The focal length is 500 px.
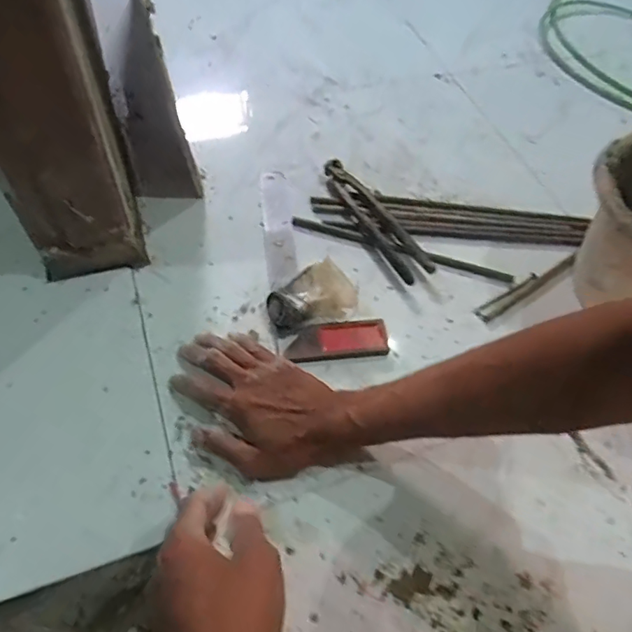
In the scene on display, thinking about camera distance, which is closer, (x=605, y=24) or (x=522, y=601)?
(x=522, y=601)

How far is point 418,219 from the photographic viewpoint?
67.6 centimetres

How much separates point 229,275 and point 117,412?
0.205 meters

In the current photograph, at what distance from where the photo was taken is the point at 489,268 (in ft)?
2.159

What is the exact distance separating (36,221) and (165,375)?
0.207 m

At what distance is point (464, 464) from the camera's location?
51.4 centimetres

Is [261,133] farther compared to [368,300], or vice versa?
[261,133]

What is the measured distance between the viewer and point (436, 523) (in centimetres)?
48.3

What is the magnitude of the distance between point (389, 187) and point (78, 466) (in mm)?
521

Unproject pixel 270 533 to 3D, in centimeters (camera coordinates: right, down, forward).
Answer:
(-4.1, 19.7, 45.8)

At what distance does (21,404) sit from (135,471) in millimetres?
140

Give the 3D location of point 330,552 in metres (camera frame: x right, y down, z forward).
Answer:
(0.013, 0.214, 0.457)

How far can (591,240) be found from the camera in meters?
0.548

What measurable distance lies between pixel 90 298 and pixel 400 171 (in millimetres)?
457

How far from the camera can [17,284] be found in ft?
1.882

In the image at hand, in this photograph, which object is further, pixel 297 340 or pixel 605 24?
pixel 605 24

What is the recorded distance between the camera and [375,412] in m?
0.437

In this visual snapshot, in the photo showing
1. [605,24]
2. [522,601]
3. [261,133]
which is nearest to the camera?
[522,601]

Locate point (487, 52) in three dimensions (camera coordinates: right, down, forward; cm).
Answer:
(34.3, -52.8, 98.0)

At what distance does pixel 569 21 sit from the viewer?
43.04 inches

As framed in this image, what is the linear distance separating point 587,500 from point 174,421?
422 millimetres

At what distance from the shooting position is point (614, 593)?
18.15 inches

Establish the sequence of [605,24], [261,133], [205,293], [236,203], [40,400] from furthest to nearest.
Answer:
[605,24] > [261,133] > [236,203] > [205,293] > [40,400]
